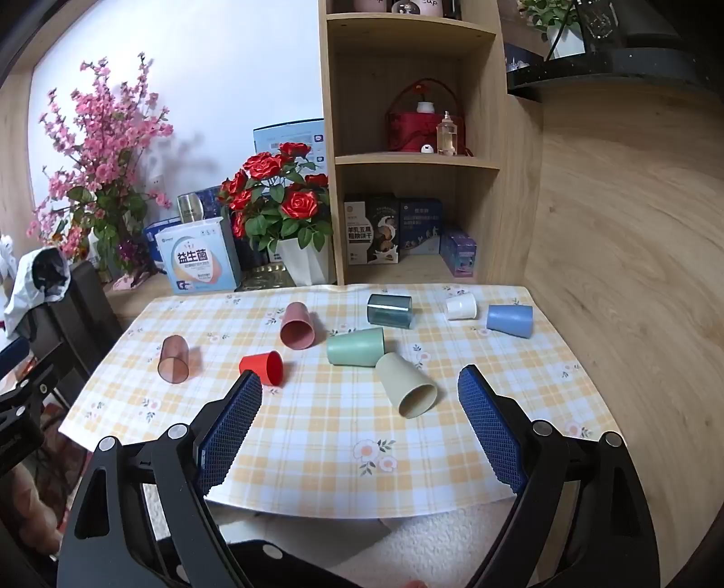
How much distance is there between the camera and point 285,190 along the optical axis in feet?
1.914

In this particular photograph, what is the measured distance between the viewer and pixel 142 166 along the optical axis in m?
0.868

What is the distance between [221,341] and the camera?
60.2 cm

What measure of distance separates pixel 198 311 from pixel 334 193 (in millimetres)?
499

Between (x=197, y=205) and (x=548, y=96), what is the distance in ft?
3.628

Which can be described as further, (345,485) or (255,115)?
(255,115)

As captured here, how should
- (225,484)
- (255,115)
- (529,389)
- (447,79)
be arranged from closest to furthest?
(225,484), (529,389), (447,79), (255,115)

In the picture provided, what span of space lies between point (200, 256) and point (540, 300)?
1.031 m

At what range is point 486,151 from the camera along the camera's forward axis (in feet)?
2.068

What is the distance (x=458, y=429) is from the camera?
0.391m

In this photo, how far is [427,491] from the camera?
1.014 feet

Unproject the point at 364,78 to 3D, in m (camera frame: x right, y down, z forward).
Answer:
(0.024, -0.748, 0.727)

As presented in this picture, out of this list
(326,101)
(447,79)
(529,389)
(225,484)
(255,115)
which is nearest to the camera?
(225,484)

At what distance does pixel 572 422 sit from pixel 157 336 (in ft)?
3.201

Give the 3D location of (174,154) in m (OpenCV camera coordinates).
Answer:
(-0.757, -0.608, 0.860)

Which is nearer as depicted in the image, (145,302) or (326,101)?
(326,101)

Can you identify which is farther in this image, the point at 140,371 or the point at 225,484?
the point at 140,371

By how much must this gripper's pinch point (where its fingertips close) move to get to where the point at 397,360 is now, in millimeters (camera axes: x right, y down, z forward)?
(67, 64, 331)

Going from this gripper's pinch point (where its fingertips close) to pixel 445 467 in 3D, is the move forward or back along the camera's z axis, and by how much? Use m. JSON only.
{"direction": "forward", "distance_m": 0.208}

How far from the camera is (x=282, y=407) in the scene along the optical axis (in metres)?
0.448

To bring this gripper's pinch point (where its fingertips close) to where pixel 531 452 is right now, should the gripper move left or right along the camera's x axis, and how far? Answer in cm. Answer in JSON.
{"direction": "right", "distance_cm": 5.2}

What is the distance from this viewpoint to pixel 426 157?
57.6cm

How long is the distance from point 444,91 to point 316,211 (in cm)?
63.4

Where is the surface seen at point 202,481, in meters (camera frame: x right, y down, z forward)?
(-0.046, 0.054, 0.061)

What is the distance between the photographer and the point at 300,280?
0.786 meters

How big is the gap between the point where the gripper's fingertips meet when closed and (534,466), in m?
0.088

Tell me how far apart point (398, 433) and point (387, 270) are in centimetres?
60.1
